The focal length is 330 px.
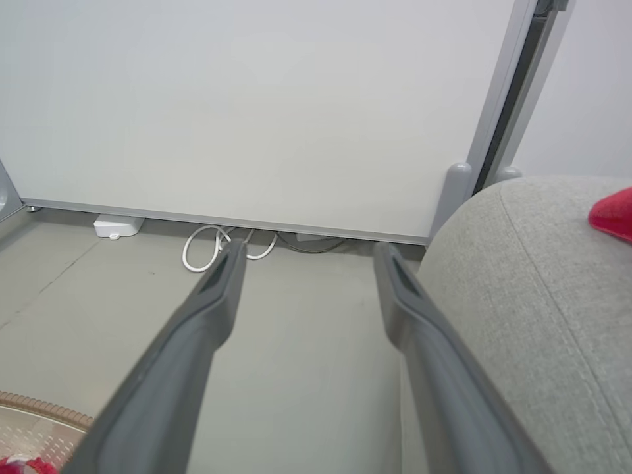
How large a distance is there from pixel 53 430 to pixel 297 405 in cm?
28.1

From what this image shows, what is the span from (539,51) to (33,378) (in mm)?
877

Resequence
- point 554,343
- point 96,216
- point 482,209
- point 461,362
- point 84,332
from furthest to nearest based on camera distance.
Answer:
point 96,216
point 84,332
point 482,209
point 554,343
point 461,362

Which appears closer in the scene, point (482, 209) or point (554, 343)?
point (554, 343)

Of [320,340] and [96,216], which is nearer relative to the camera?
[320,340]

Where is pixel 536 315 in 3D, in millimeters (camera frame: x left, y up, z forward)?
(-120, -43, 174)

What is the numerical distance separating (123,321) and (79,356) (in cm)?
8.0

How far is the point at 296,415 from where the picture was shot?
1.451 feet

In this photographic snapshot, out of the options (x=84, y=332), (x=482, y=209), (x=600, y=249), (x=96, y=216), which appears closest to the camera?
(x=600, y=249)

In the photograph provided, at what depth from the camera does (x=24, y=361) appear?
0.48 m

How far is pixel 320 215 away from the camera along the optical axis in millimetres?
646

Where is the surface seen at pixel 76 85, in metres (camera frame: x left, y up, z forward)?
(0.425, 0.268, 0.547)

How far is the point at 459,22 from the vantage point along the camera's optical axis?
0.43 meters

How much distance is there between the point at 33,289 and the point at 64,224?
0.23 m

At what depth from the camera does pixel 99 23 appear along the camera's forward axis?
483 mm

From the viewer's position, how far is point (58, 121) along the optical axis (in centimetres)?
59.2

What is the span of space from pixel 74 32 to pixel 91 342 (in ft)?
1.66

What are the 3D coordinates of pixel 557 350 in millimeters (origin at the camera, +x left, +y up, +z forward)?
(-117, -55, 153)

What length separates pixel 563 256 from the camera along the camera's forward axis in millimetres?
192

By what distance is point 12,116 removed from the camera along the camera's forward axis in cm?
59.6

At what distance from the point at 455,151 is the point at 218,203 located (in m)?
0.46

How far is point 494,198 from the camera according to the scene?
28.1cm

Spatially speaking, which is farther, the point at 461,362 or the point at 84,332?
the point at 84,332
